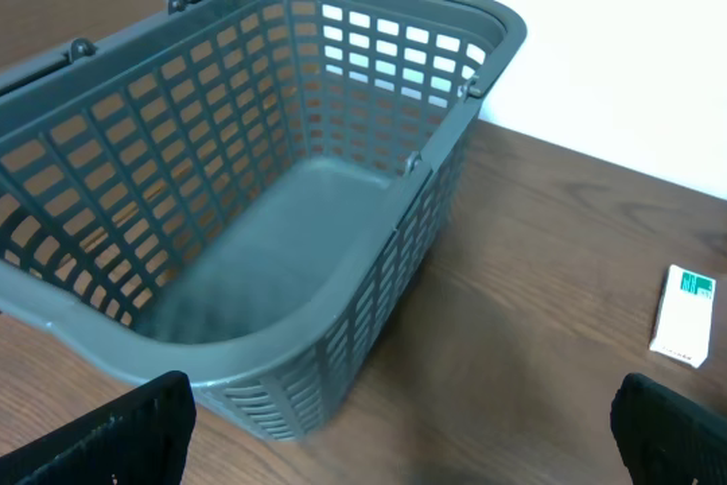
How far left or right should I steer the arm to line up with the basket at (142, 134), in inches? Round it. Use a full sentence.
The lateral move that lines the hand up with the basket at (142, 134) is 9 in to the left.

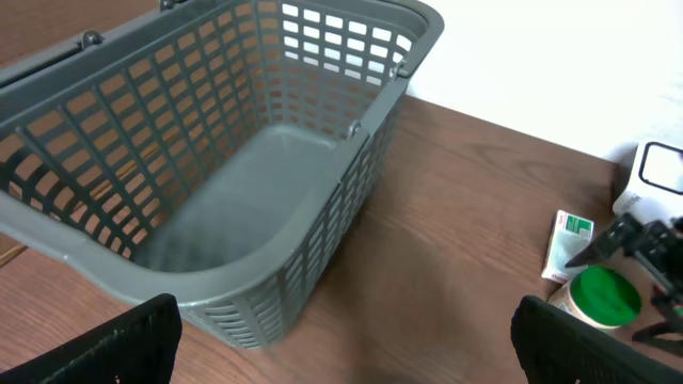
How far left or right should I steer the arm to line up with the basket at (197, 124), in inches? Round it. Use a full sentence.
The lateral move that lines the hand up with the basket at (197, 124) is 8 in to the left.

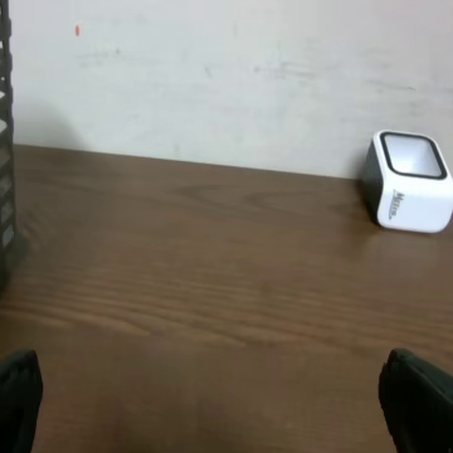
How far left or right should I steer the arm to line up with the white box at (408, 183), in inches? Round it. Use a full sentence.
The lateral move that lines the hand up with the white box at (408, 183) is 9 in to the right.

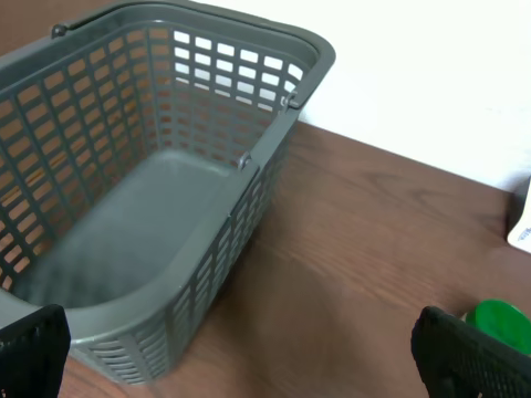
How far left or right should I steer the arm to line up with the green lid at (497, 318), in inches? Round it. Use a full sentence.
The lateral move that lines the hand up with the green lid at (497, 318) is 12 in to the right.

